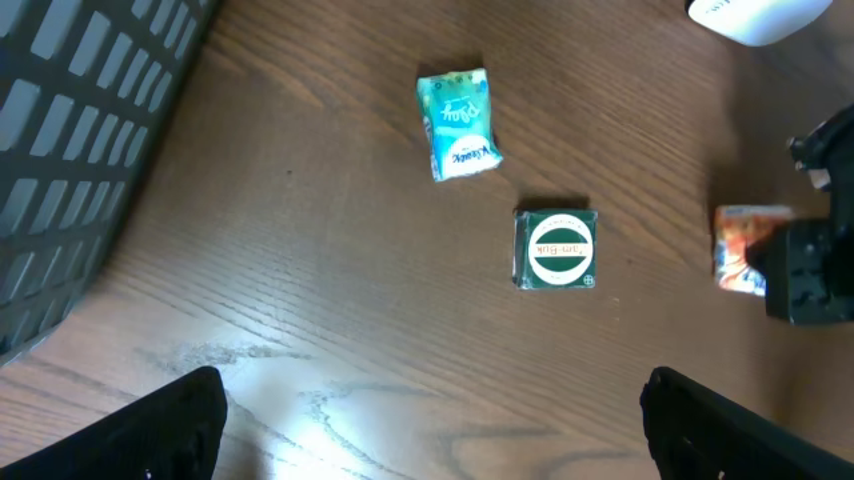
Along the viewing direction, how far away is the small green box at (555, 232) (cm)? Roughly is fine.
34
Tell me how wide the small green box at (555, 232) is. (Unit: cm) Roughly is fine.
7
